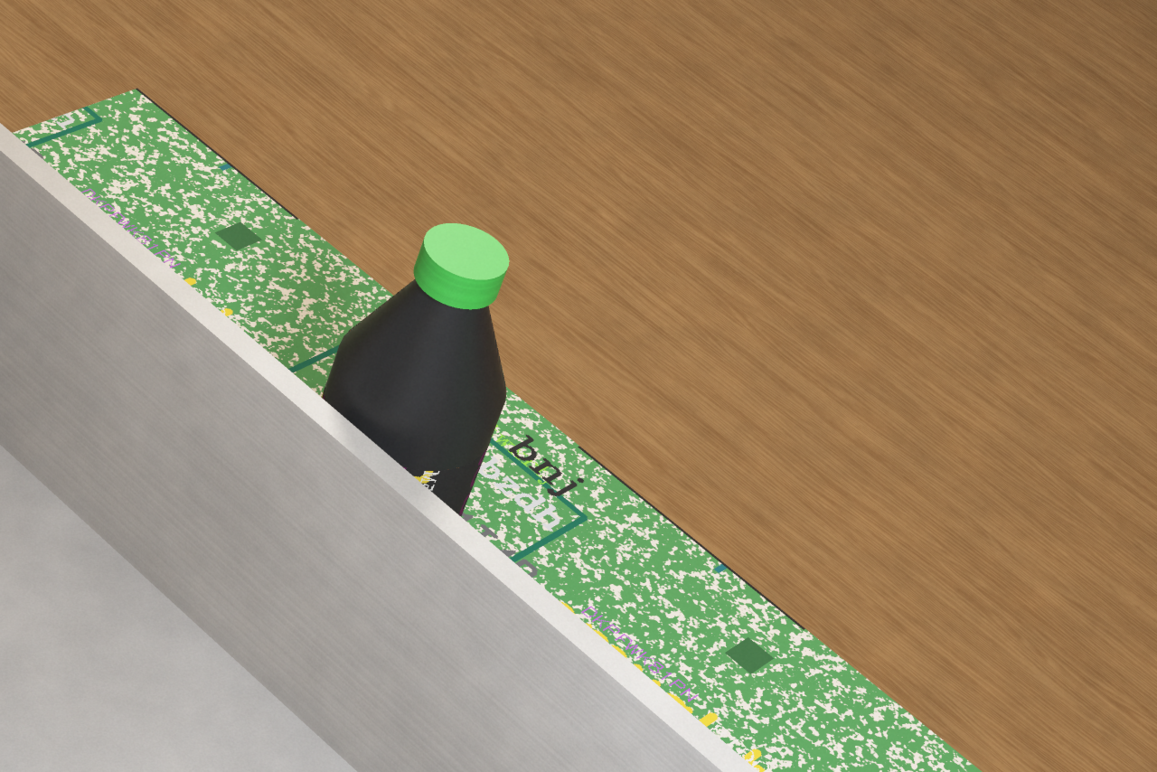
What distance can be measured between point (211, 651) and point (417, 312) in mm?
160

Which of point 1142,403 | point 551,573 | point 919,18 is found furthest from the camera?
point 919,18

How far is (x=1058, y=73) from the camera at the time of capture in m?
3.440

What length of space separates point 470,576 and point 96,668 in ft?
0.513

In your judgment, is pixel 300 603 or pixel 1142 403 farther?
pixel 1142 403

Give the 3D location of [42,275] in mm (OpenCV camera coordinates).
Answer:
(-194, -40, 1095)

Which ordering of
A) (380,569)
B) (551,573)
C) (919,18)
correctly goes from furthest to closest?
(919,18)
(551,573)
(380,569)

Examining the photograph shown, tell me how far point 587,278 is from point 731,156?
0.313 m

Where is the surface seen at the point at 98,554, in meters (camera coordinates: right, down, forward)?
(-0.177, 0.062, 1.116)

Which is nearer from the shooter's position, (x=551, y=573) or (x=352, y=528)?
(x=352, y=528)

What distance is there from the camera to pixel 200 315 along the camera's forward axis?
1051mm

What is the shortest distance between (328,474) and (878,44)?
2.404 m

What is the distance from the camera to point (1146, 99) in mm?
3456

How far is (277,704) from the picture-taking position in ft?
3.562

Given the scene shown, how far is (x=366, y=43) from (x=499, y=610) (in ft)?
6.876

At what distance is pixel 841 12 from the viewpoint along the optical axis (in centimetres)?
339.4

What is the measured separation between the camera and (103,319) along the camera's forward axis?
1.081 meters

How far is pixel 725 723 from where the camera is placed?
1155 millimetres

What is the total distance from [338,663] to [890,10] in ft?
8.096

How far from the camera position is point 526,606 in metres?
0.990

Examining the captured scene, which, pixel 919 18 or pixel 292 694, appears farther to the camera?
pixel 919 18

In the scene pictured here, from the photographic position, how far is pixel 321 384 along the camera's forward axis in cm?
123.5

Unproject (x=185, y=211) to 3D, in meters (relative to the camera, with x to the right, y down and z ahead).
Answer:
(-0.168, -0.074, 1.296)
